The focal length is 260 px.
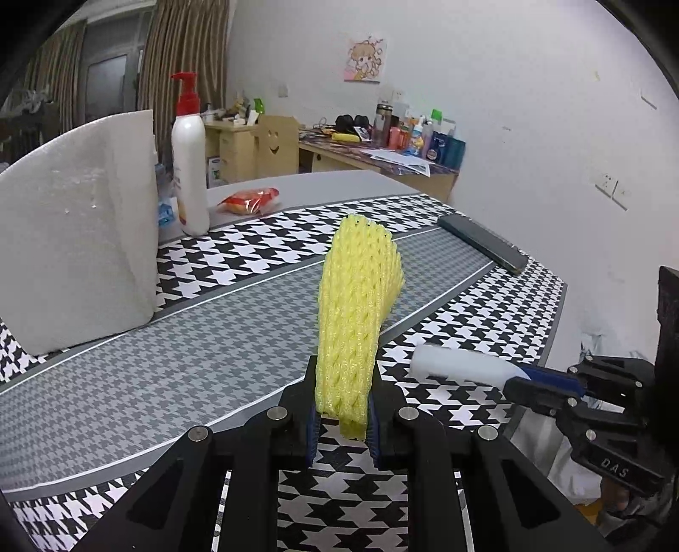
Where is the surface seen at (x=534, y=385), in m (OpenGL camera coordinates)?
(0.119, -0.055, -0.121)

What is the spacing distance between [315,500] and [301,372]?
8.5cm

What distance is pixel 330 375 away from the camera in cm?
9.0

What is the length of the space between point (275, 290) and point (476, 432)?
194mm

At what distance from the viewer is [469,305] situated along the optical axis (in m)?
0.252

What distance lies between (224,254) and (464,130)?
3.868 ft

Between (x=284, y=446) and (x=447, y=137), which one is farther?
(x=447, y=137)

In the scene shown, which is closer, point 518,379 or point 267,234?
point 518,379

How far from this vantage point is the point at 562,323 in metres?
0.259

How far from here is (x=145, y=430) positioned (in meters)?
0.111

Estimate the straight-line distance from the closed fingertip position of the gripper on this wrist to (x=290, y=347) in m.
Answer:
0.063

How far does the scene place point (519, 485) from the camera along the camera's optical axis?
0.143ft

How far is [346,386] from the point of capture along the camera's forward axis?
0.288 feet

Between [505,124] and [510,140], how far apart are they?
0.076 meters

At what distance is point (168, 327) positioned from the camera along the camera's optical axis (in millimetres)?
173

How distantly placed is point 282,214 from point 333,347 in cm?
28.8

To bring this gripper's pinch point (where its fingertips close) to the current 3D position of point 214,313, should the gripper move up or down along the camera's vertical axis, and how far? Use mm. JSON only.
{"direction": "up", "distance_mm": 21}

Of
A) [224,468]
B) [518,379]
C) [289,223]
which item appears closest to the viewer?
[224,468]

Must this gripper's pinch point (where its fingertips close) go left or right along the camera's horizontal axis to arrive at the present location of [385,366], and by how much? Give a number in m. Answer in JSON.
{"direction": "right", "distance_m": 0.032}

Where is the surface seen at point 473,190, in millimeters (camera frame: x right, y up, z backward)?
(603, 481, -1011)

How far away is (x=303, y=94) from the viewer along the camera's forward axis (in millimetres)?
1526

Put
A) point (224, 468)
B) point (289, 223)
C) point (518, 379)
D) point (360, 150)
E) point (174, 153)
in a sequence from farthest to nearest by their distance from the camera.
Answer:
point (360, 150)
point (289, 223)
point (174, 153)
point (518, 379)
point (224, 468)

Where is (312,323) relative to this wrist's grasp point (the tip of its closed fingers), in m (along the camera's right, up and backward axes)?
(-0.023, 0.013, -0.072)

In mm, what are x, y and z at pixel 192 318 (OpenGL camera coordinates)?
(-120, -18, -186)

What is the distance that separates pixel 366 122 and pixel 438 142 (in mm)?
420

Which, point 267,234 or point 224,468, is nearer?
point 224,468

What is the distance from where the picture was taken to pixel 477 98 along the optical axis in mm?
786
